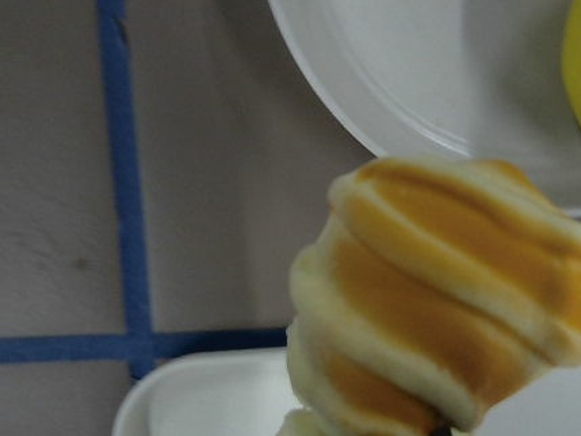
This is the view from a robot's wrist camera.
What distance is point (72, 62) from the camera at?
The distance from the camera to point (72, 62) is 22.7 centimeters.

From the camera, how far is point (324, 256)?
The distance from the camera to point (324, 256) comes out to 14.8 centimeters.

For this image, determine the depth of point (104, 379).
Along the camera's viewing axis, point (104, 379) is 24.3 centimeters out.

